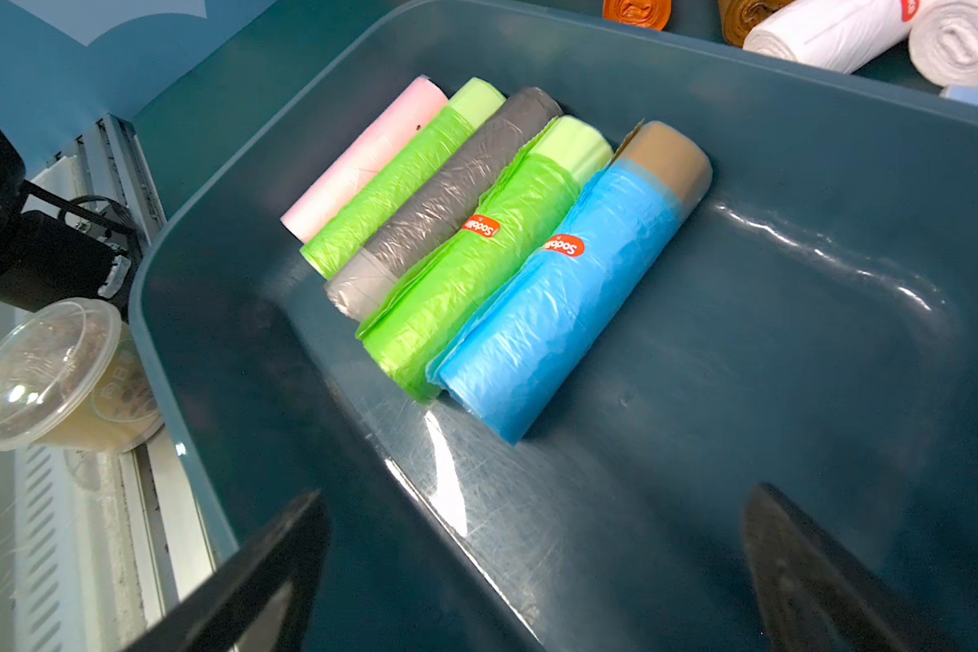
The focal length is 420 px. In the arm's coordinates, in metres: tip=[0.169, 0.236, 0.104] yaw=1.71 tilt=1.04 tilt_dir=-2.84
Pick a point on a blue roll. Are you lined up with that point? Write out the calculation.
Blue roll: pixel (503, 367)
Going straight down, the gripper lands at: (594, 544)
Gap right in the image ~ -0.024 m
Gap up in the image ~ 0.056 m
Image right, in the arm's axes = (cos(yaw), sin(yaw)) = (cos(1.71), sin(1.71)) = (-0.139, 0.990)
Image up, in the arm's axes = (-sin(yaw), cos(yaw)) = (-0.990, -0.139)
Move = gap right * image right + gap up * image up = -0.024 * (-0.139, 0.990) + 0.056 * (-0.990, -0.139) = (-0.052, -0.032) m
Goal = tip + move = (0.169, 0.236) + (-0.052, -0.032) = (0.117, 0.204) m
Length of the move = sqrt((-0.052)**2 + (-0.032)**2) = 0.061 m
Lined up (within 0.02 m)? 0.061 >= 0.02, so no
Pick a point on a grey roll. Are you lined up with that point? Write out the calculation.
Grey roll: pixel (445, 200)
Going straight down, the gripper lands at: (594, 544)
Gap right in the image ~ -0.060 m
Gap up in the image ~ 0.147 m
Image right, in the arm's axes = (cos(yaw), sin(yaw)) = (cos(1.71), sin(1.71)) = (-0.139, 0.990)
Image up, in the arm's axes = (-sin(yaw), cos(yaw)) = (-0.990, -0.139)
Move = gap right * image right + gap up * image up = -0.060 * (-0.139, 0.990) + 0.147 * (-0.990, -0.139) = (-0.137, -0.080) m
Goal = tip + move = (0.169, 0.236) + (-0.137, -0.080) = (0.032, 0.156) m
Length of the move = sqrt((-0.137)**2 + (-0.080)**2) = 0.159 m
Lined up (within 0.02 m)? 0.159 >= 0.02, so no
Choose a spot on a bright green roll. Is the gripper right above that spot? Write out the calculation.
Bright green roll: pixel (474, 104)
Going straight down, the gripper lands at: (594, 544)
Gap right in the image ~ -0.048 m
Gap up in the image ~ 0.220 m
Image right, in the arm's axes = (cos(yaw), sin(yaw)) = (cos(1.71), sin(1.71)) = (-0.139, 0.990)
Image up, in the arm's axes = (-sin(yaw), cos(yaw)) = (-0.990, -0.139)
Move = gap right * image right + gap up * image up = -0.048 * (-0.139, 0.990) + 0.220 * (-0.990, -0.139) = (-0.211, -0.078) m
Goal = tip + move = (0.169, 0.236) + (-0.211, -0.078) = (-0.042, 0.158) m
Length of the move = sqrt((-0.211)**2 + (-0.078)**2) = 0.225 m
Lined up (within 0.02 m)? 0.225 >= 0.02, so no
